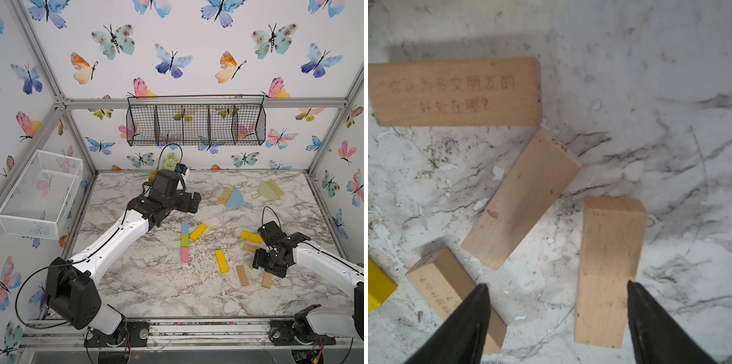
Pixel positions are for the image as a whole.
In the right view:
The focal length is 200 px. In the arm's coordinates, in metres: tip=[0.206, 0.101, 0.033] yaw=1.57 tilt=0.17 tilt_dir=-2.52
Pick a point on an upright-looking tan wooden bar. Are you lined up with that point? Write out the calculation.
Upright-looking tan wooden bar: pixel (609, 268)
Spot straight below the gripper: (559, 252)
Error right in the image ≈ 0.027 m
Error up in the image ≈ 0.004 m
Image right, in the arm's axes = (cos(yaw), sin(yaw)) = (cos(1.57), sin(1.57)) = (0.001, 1.000)
Image up, in the arm's axes = (-sin(yaw), cos(yaw)) = (-1.000, 0.001)
Move = error right · image right + error up · image up = 0.027 · (0.001, 1.000) + 0.004 · (-1.000, 0.001) = (-0.004, 0.027) m
New position = tip + move = (0.206, 0.101) + (-0.004, 0.027) = (0.202, 0.128) m
Distance to move = √((-0.004)² + 0.027²) = 0.027 m
Lined up (within 0.02 m)? 0.027 ≥ 0.02, so no
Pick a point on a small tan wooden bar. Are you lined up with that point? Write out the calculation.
Small tan wooden bar: pixel (452, 293)
Spot straight below the gripper: (559, 252)
Error right in the image ≈ -0.066 m
Error up in the image ≈ -0.024 m
Image right, in the arm's axes = (cos(yaw), sin(yaw)) = (cos(1.57), sin(1.57)) = (0.001, 1.000)
Image up, in the arm's axes = (-sin(yaw), cos(yaw)) = (-1.000, 0.001)
Move = error right · image right + error up · image up = -0.066 · (0.001, 1.000) + (-0.024) · (-1.000, 0.001) = (0.024, -0.066) m
New position = tip + move = (0.206, 0.101) + (0.024, -0.066) = (0.230, 0.035) m
Distance to move = √(0.024² + (-0.066)²) = 0.070 m
Lined up (within 0.02 m)? 0.070 ≥ 0.02, so no
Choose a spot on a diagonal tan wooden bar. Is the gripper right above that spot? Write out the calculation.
Diagonal tan wooden bar: pixel (521, 201)
Spot straight below the gripper: (559, 252)
Error right in the image ≈ -0.018 m
Error up in the image ≈ 0.038 m
Image right, in the arm's axes = (cos(yaw), sin(yaw)) = (cos(1.57), sin(1.57)) = (0.001, 1.000)
Image up, in the arm's axes = (-sin(yaw), cos(yaw)) = (-1.000, 0.001)
Move = error right · image right + error up · image up = -0.018 · (0.001, 1.000) + 0.038 · (-1.000, 0.001) = (-0.038, -0.018) m
New position = tip + move = (0.206, 0.101) + (-0.038, -0.018) = (0.168, 0.083) m
Distance to move = √((-0.038)² + (-0.018)²) = 0.042 m
Lined up (within 0.02 m)? 0.042 ≥ 0.02, so no
